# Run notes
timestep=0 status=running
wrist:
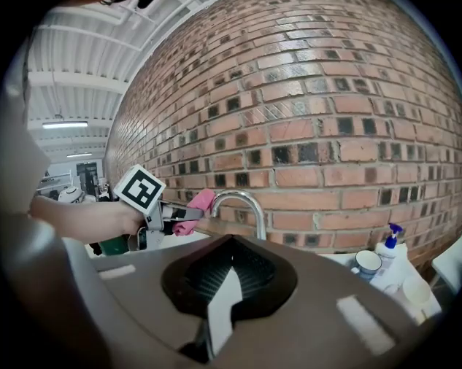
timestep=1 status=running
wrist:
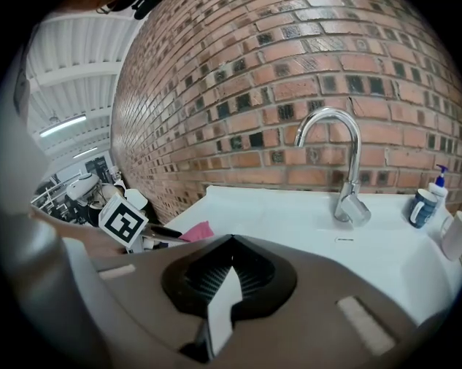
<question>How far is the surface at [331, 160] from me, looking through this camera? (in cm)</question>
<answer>22.9 centimeters</answer>
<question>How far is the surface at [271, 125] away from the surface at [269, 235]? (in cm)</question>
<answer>31.1 centimeters</answer>
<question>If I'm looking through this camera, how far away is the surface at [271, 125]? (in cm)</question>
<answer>27.7 centimeters</answer>
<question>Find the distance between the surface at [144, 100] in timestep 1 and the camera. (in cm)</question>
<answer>56.1 centimeters</answer>
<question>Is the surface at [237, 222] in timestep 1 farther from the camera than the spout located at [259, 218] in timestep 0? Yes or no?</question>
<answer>yes</answer>
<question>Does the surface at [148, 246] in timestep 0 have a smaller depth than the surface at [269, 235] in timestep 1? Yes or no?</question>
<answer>yes</answer>
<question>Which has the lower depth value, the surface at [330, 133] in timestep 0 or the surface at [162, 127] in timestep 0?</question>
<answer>the surface at [330, 133] in timestep 0</answer>
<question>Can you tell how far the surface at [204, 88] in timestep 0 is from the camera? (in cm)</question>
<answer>33.7 centimeters</answer>
